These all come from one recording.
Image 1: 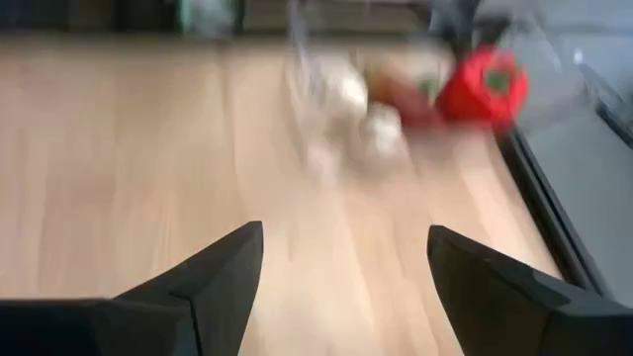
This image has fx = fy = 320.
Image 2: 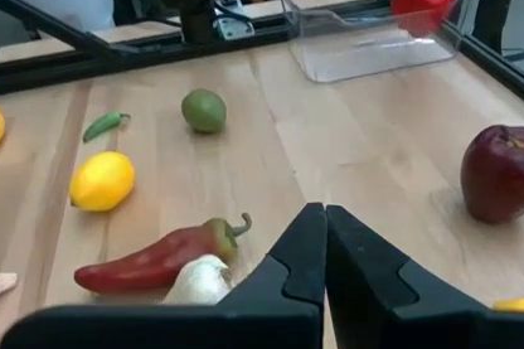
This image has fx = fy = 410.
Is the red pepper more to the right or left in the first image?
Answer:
right
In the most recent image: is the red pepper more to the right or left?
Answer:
left
